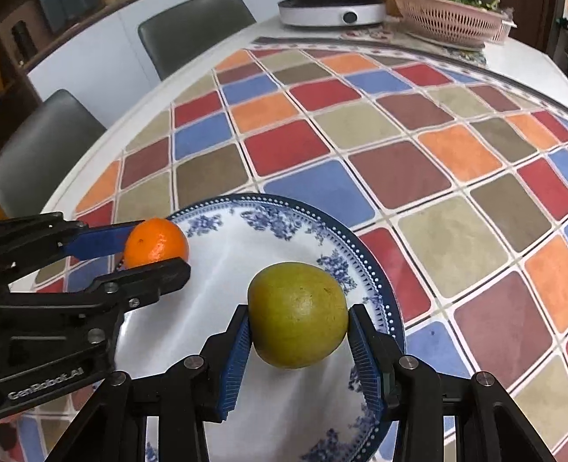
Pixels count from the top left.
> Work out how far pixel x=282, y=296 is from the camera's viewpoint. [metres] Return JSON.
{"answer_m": 0.100}
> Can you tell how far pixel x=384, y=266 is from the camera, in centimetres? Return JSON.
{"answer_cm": 16.5}
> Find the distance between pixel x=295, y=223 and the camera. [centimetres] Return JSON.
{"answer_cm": 18.2}
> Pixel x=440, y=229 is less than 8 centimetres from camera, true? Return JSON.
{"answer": false}
